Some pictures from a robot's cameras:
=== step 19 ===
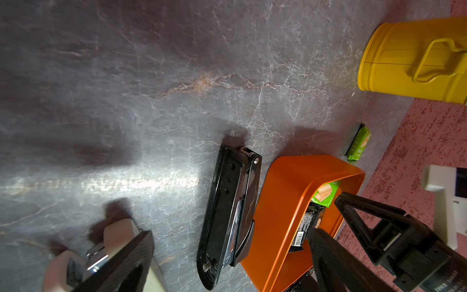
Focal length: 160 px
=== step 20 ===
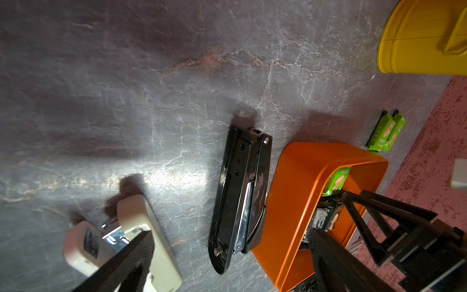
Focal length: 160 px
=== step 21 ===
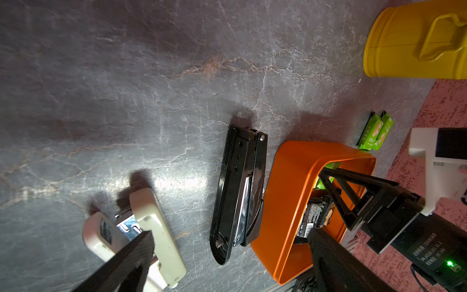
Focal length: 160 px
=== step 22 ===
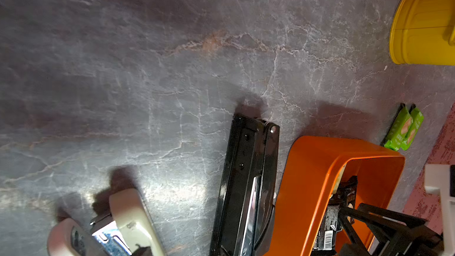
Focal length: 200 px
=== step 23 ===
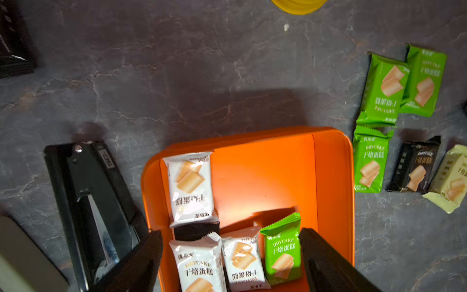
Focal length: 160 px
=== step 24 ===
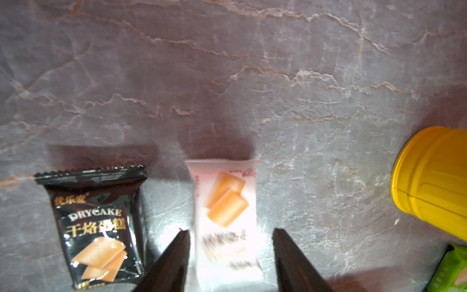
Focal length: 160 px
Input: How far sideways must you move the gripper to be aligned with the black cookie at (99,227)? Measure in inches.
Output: Left 3.2 in
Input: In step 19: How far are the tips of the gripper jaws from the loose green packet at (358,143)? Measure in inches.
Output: 14.6 in
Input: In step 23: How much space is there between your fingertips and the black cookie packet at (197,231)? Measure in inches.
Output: 4.2 in
